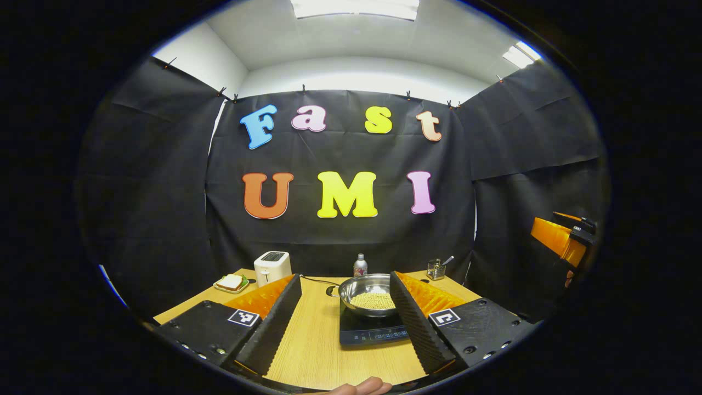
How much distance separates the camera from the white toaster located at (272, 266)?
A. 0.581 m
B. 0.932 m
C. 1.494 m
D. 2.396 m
A
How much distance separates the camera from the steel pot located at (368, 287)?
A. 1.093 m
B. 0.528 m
B
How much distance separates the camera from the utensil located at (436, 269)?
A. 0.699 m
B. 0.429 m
A
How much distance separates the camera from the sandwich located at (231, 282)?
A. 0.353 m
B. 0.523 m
B
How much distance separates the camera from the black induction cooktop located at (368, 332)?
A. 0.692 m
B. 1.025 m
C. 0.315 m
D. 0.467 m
C
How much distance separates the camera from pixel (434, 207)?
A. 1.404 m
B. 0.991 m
B
